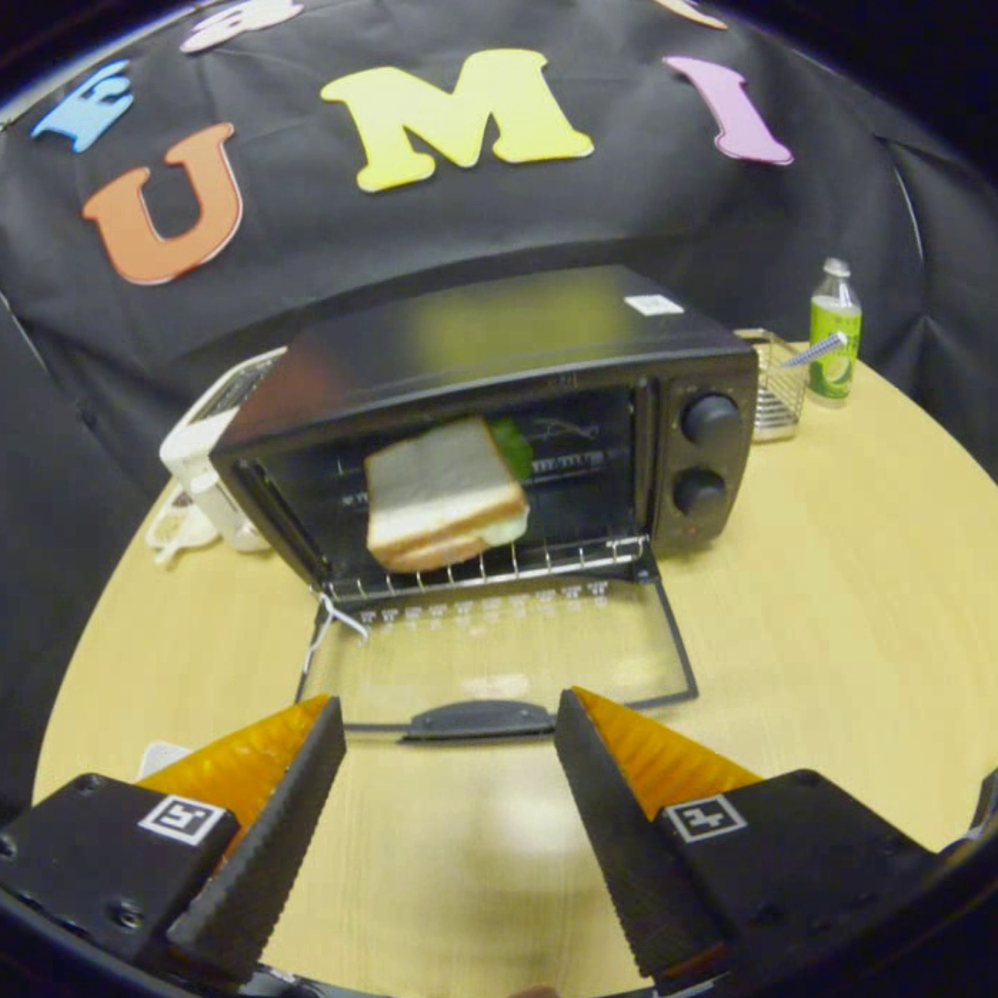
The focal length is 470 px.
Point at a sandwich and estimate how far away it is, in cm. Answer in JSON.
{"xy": [441, 496], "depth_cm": 28.0}
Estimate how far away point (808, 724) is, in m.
0.201
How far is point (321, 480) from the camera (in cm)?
30.2
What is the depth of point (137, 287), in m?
0.543
